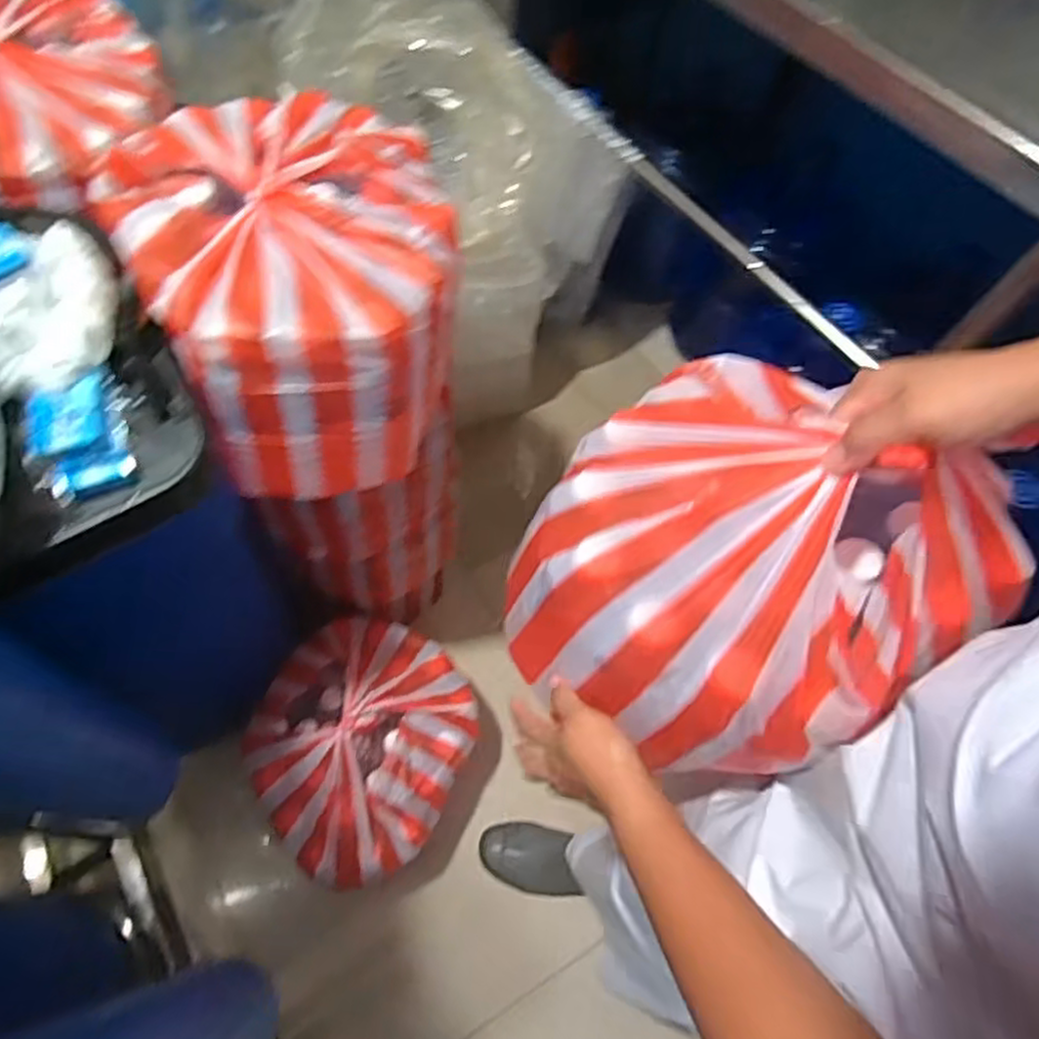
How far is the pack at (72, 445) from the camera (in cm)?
52.9
